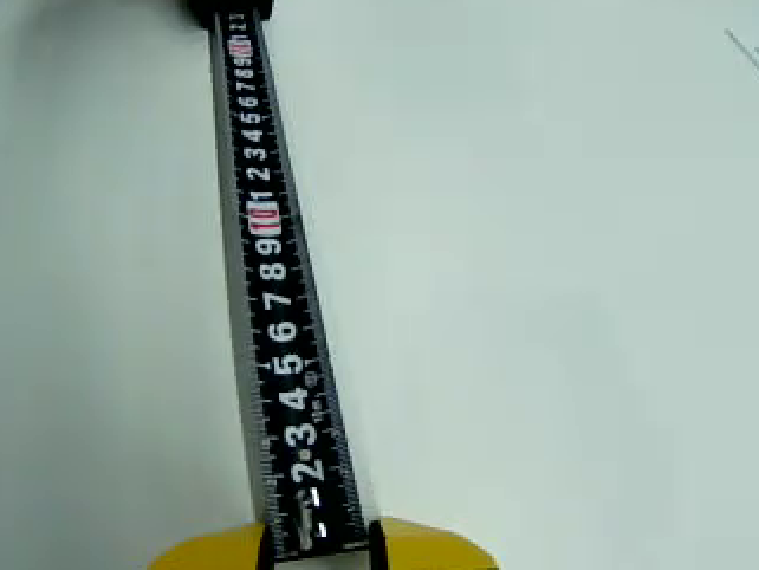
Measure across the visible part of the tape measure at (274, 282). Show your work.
Real span ~ 2.6 cm
Opposite edges: (229, 292), (310, 275)
Apparent span = sqrt((310 - 229)**2 + (292 - 275)**2) = 83 px
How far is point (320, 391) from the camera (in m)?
0.138
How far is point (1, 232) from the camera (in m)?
0.172
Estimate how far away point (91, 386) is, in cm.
14.6
